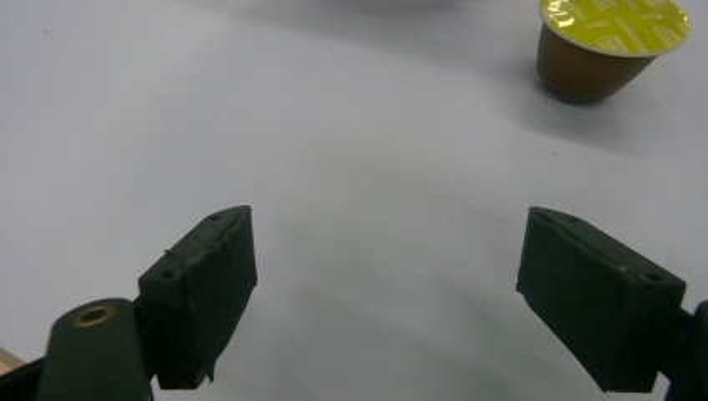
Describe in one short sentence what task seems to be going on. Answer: A gripper seems to be getting ready to pick up a small capsule with a yellow-green lid.
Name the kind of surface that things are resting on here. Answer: A plain, whitish flat surface
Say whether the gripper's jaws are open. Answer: Yes, they are open.
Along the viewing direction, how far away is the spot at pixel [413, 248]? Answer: Depth: 12.9 centimetres.
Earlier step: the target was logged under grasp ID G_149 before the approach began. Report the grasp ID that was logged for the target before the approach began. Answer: The logged grasp ID was G_149.
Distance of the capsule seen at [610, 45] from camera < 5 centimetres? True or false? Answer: False
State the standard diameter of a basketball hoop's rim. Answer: 18 inches (about 46 cm)
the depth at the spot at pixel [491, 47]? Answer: I'd say 19.0 centimetres.
